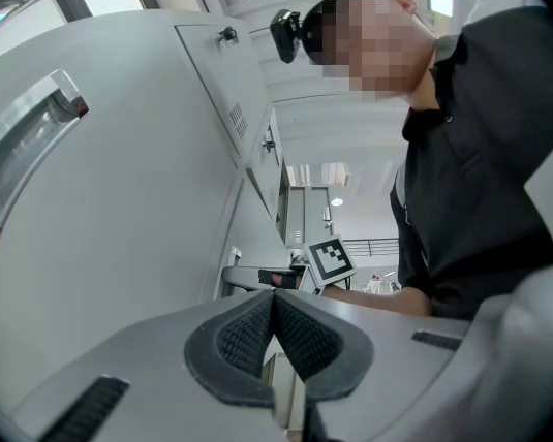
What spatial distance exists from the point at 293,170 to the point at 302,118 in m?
2.954

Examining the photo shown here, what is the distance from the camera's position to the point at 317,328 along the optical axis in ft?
0.214

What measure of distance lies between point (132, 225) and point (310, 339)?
0.518ft

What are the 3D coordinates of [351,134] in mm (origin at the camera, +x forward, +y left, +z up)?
(1581, -880, 1003)

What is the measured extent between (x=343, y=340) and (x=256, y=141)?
1.484 ft

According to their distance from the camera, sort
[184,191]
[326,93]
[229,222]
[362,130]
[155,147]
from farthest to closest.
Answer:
[362,130]
[326,93]
[229,222]
[184,191]
[155,147]

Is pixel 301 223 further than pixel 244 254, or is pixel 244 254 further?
pixel 301 223

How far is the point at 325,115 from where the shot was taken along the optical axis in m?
1.473

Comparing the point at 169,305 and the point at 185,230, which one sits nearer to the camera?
the point at 169,305

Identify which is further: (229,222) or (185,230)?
(229,222)

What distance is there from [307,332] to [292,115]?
1912 mm

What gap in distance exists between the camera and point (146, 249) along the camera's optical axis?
0.395 ft

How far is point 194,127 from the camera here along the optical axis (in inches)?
7.06

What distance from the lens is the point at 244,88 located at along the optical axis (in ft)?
1.044

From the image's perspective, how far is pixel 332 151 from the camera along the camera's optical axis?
1.587 metres

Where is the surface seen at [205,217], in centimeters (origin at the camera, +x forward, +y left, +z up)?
(21.4, 10.3, 0.5)

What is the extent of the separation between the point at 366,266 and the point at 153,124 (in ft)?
19.406

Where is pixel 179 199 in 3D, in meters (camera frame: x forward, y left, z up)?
(0.165, 0.114, 0.025)

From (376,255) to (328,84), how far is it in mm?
5348

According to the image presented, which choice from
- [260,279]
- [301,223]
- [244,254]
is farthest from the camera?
[301,223]

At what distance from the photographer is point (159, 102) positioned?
11.7cm

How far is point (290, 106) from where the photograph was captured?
1.442 m

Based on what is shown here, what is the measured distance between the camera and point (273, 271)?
214 mm
